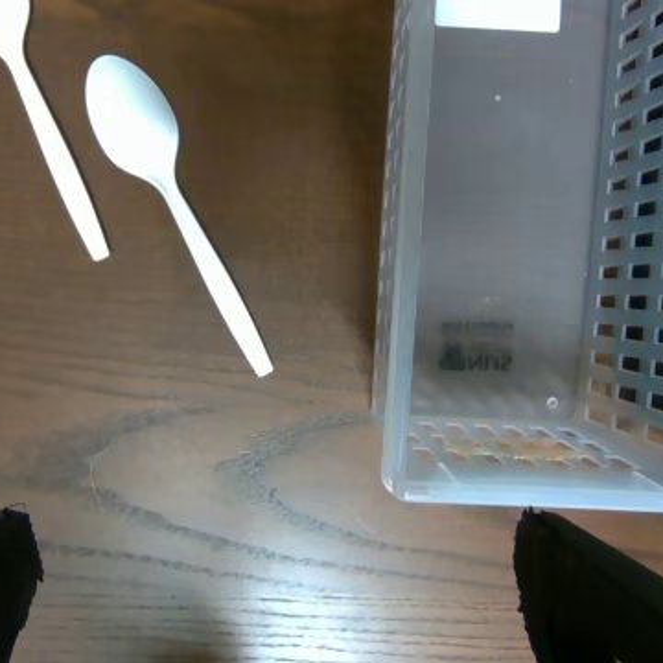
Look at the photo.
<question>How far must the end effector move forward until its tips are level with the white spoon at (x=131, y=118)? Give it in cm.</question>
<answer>22.5 cm</answer>
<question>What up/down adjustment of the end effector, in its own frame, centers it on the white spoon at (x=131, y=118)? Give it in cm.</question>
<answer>up 3.9 cm</answer>
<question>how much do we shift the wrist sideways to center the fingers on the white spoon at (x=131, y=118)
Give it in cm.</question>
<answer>left 6.5 cm</answer>
